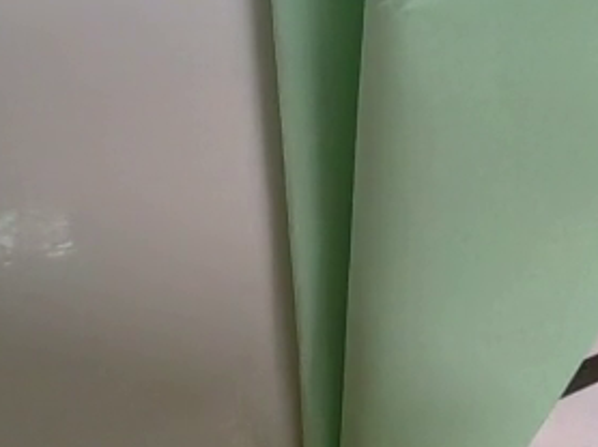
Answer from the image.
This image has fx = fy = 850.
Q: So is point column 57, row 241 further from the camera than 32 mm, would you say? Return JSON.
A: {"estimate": true}
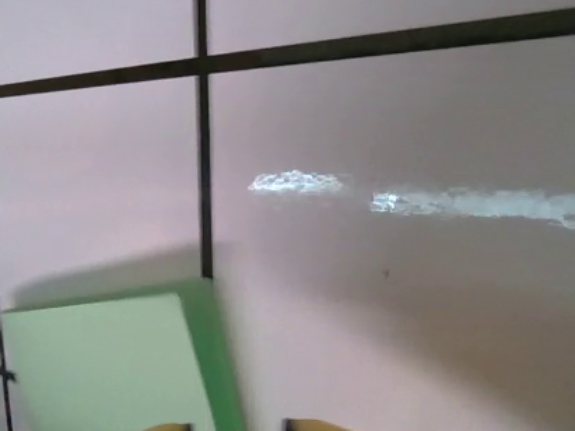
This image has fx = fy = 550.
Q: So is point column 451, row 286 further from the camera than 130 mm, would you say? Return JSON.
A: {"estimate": false}
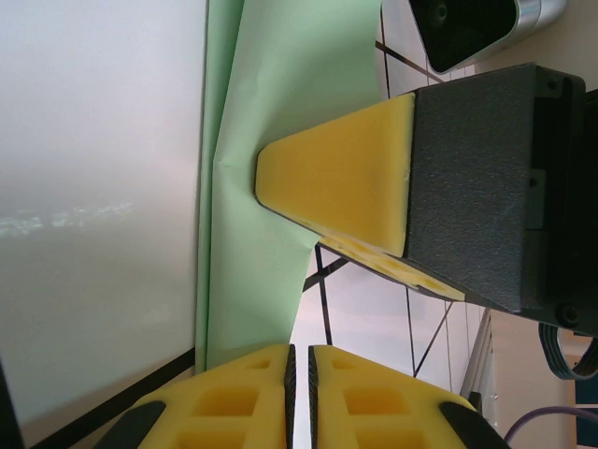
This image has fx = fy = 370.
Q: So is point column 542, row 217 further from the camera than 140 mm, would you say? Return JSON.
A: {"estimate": false}
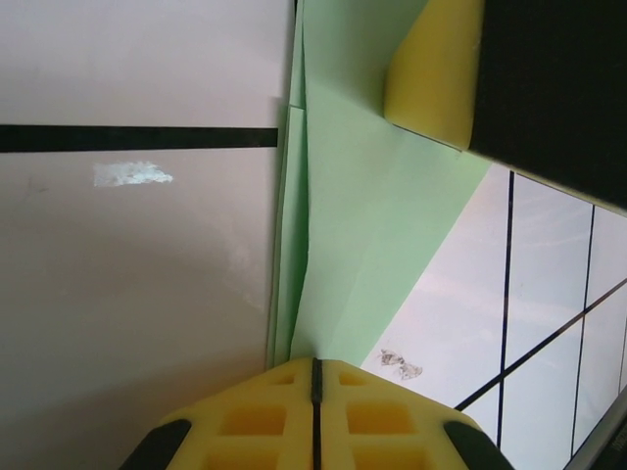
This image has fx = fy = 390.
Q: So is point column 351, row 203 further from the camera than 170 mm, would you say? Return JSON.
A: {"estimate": false}
